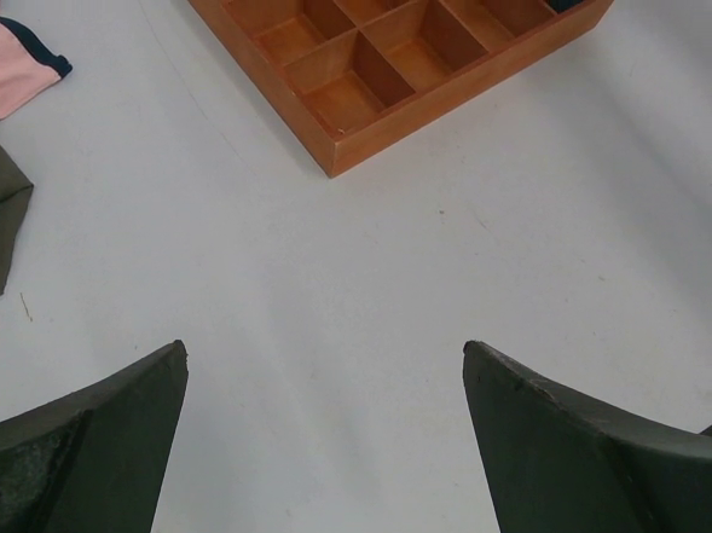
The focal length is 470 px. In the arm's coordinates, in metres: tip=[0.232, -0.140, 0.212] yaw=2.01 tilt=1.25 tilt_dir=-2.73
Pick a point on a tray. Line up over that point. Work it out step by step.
Tray: at (356, 73)
Going straight down, the gripper lands at: (308, 420)
Offset right in the image ~ 0.042 m
Offset up in the image ~ 0.311 m
Image right, in the arm's axes = (cos(yaw), sin(yaw)) = (cos(2.01), sin(2.01)) = (-0.425, 0.905)
Image up, in the arm's axes = (-sin(yaw), cos(yaw)) = (-0.905, -0.425)
Move = offset right * image right + offset up * image up = 0.042 * (-0.425, 0.905) + 0.311 * (-0.905, -0.425) = (-0.299, -0.094) m
Goal = tip + move = (0.232, -0.140) + (-0.299, -0.094) = (-0.067, -0.234) m
Distance to move = sqrt((-0.299)**2 + (-0.094)**2) = 0.313 m
Already lined up (within 0.02 m)? 0.313 >= 0.02, so no
